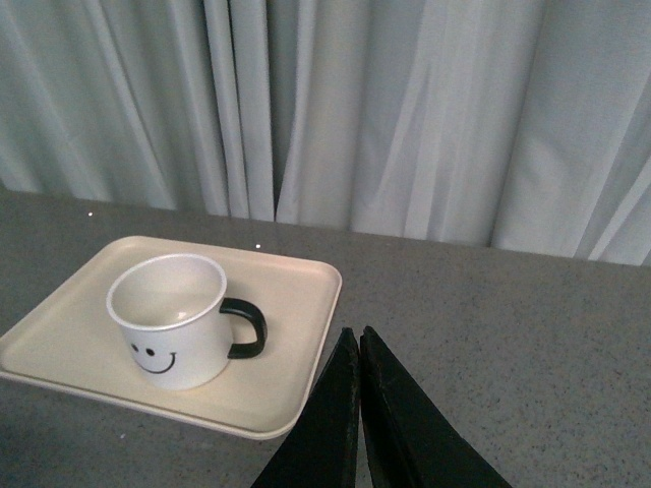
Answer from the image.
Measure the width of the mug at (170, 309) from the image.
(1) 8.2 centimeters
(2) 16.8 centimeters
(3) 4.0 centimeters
(1) 8.2 centimeters
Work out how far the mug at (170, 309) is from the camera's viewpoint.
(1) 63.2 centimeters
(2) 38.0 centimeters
(2) 38.0 centimeters
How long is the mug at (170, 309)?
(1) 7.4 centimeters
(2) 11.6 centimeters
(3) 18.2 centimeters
(2) 11.6 centimeters
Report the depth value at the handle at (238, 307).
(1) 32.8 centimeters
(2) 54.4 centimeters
(1) 32.8 centimeters
